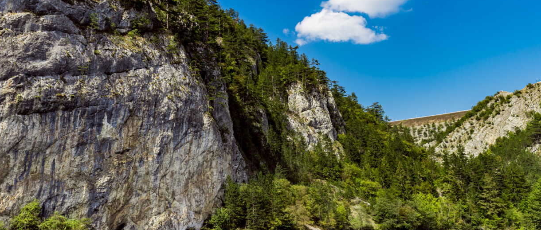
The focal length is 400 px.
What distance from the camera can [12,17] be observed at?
212ft

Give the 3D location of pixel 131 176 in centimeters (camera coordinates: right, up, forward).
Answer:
(-2324, -1027, 7042)

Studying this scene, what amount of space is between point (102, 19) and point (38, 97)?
65.8ft

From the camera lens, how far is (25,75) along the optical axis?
6323cm

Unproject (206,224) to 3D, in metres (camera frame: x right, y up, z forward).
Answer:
(-11.73, -20.48, 77.30)

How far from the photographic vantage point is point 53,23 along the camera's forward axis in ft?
223

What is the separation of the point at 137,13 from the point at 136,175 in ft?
108

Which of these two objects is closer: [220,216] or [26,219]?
[26,219]

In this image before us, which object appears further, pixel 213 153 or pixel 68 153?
pixel 213 153

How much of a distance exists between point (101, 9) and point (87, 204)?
115 ft

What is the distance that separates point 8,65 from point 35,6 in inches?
446

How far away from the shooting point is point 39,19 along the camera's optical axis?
66.6 meters

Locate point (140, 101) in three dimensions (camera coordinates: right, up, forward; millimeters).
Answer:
(-22783, 2489, 73178)

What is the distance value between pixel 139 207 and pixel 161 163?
26.8 ft

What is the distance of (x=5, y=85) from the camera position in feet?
201

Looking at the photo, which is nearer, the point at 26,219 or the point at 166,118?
the point at 26,219

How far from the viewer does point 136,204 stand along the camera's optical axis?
70.7m

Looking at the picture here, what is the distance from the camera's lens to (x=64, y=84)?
66204 millimetres

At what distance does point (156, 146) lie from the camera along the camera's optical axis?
73.9m

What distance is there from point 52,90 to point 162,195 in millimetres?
24789

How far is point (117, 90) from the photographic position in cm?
7109
